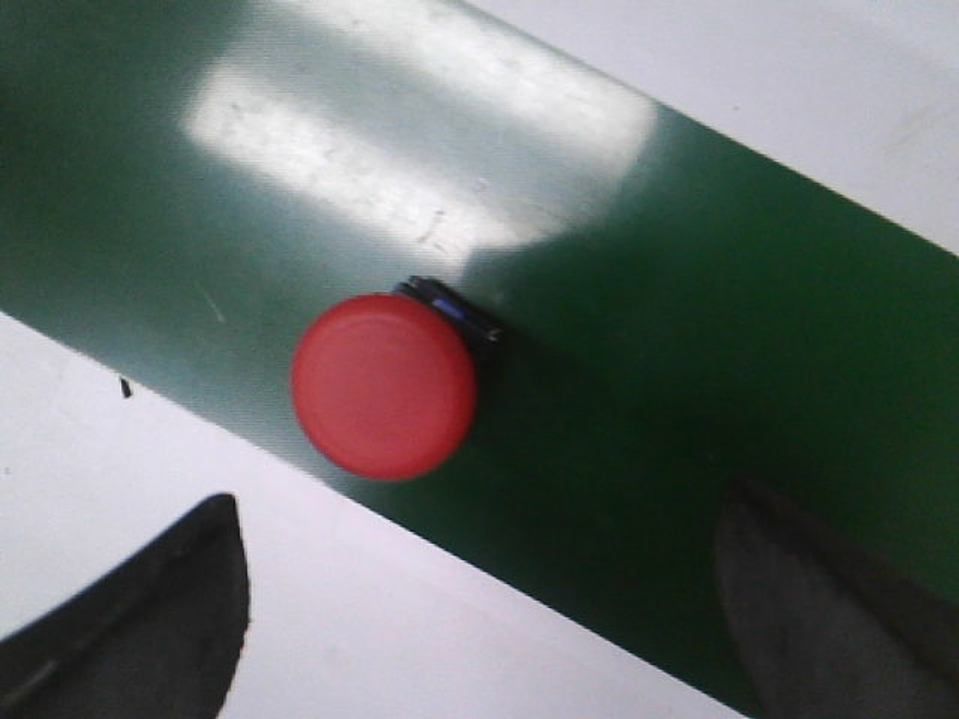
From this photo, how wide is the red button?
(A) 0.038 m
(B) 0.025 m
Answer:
A
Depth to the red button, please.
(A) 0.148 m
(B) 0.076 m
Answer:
A
